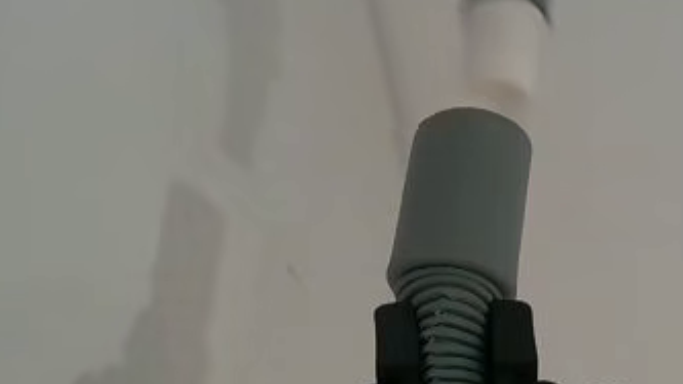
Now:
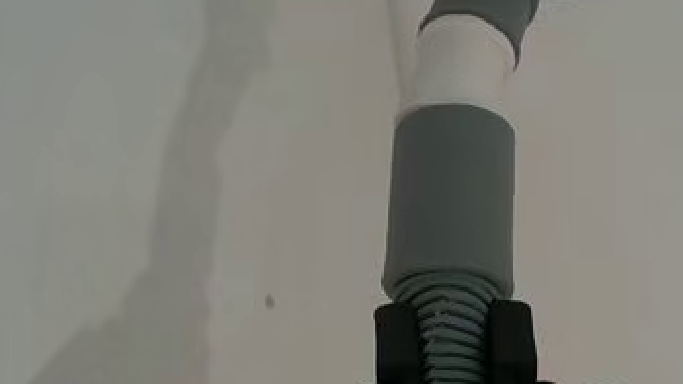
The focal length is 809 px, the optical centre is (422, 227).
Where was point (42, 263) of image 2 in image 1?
[59, 157]
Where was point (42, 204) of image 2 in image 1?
[55, 104]
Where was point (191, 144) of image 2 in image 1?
[181, 68]
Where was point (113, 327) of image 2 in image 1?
[125, 221]
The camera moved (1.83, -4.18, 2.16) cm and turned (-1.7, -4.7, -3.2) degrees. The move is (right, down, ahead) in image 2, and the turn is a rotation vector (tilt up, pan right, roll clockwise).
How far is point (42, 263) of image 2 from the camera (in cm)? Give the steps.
In image 1: (59, 157)
Lens distortion: small
Without the rotation = (59, 157) rotated by (1.7, 4.7, 3.2) degrees = (140, 118)
Parallax in y = 118 - 263 = -145 px
Pixels from centre = 118 - 227 = -109 px
Depth = (focal length · move down - pixels from centre · move ahead) / parallax = (809 · (-4.18) - (-109) · 2.16) / (-145) = (-3381.62 - (-235.44)) / (-145) = -3146.18 / (-145) = 21.7 cm
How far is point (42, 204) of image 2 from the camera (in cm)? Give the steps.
In image 1: (55, 104)
Lens distortion: small
Without the rotation = (55, 104) rotated by (1.7, 4.7, 3.2) degrees = (138, 66)
Parallax in y = 66 - 204 = -138 px
Pixels from centre = 66 - 227 = -161 px
Depth = (focal length · move down - pixels from centre · move ahead) / parallax = (809 · (-4.18) - (-161) · 2.16) / (-138) = (-3381.62 - (-347.76)) / (-138) = -3033.86 / (-138) = 22.0 cm
